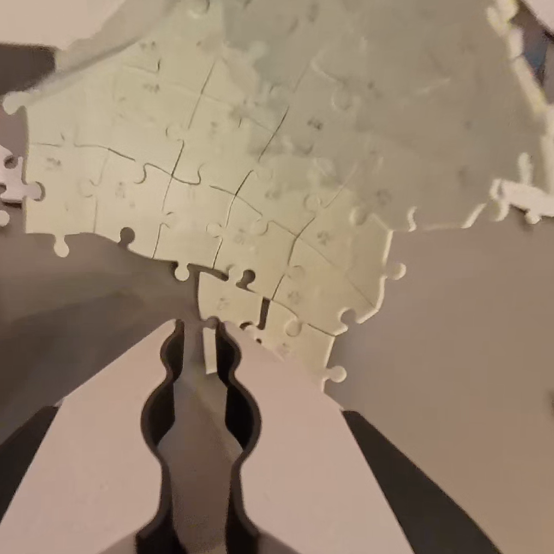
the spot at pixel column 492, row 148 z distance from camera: 4.9 in
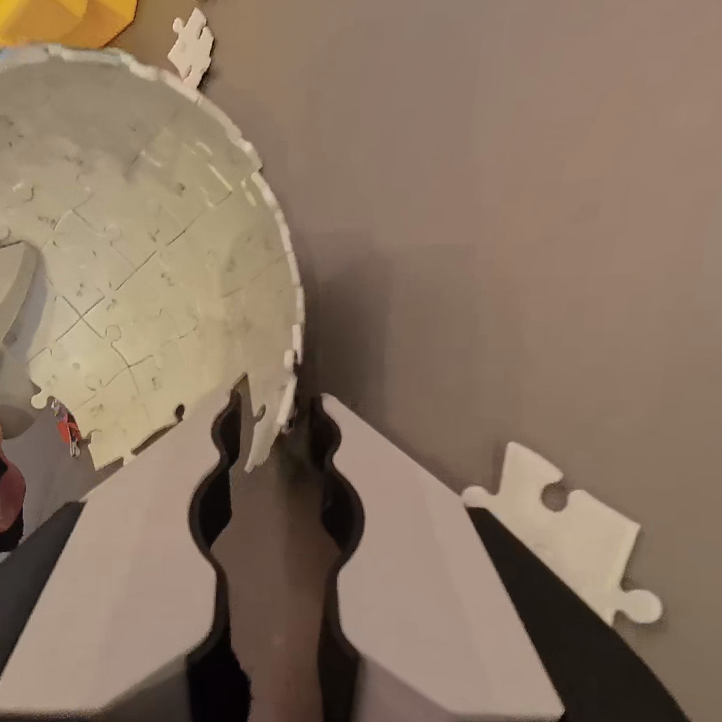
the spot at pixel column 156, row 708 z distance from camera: 2.3 in
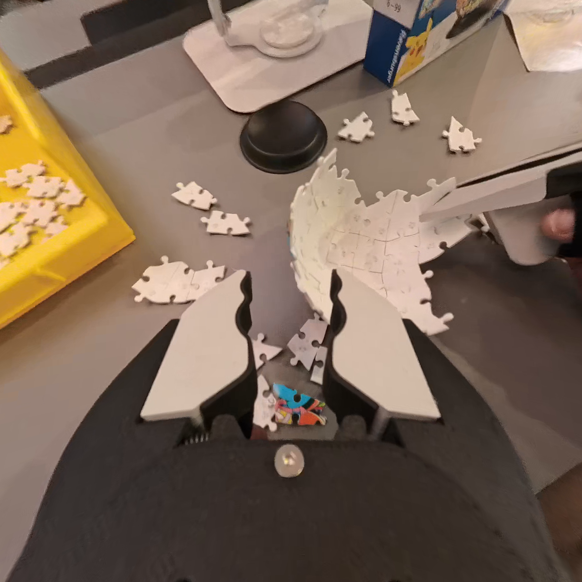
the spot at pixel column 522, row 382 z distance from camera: 7.0 in
